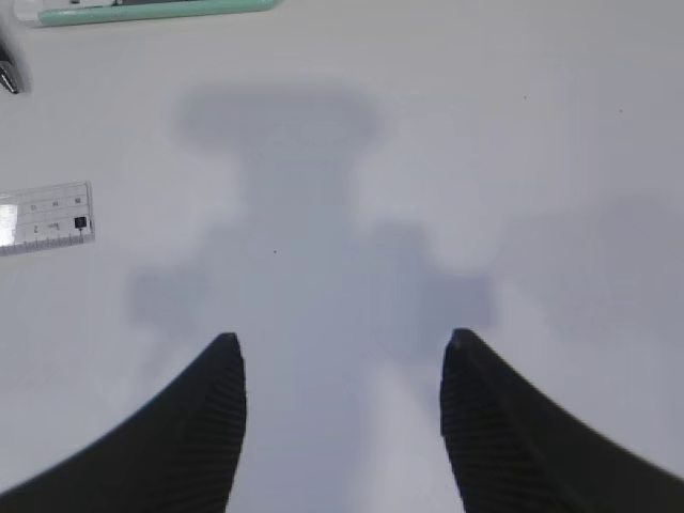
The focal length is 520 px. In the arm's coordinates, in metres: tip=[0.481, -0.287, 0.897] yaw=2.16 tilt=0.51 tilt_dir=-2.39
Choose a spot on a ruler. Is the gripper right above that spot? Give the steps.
Ruler: at (44, 218)
Going straight down, the gripper lands at: (357, 312)
Gap right in the image ~ -0.147 m
Gap up in the image ~ 0.044 m
Image right, in the arm's axes = (cos(yaw), sin(yaw)) = (cos(2.16), sin(2.16)) = (-0.556, 0.831)
Image up, in the arm's axes = (-sin(yaw), cos(yaw)) = (-0.831, -0.556)
Move = gap right * image right + gap up * image up = -0.147 * (-0.556, 0.831) + 0.044 * (-0.831, -0.556) = (0.045, -0.147) m
Goal = tip + move = (0.481, -0.287) + (0.045, -0.147) = (0.526, -0.434) m
Length of the move = sqrt(0.045**2 + (-0.147)**2) = 0.154 m
Lined up (within 0.02 m)? 0.154 >= 0.02, so no
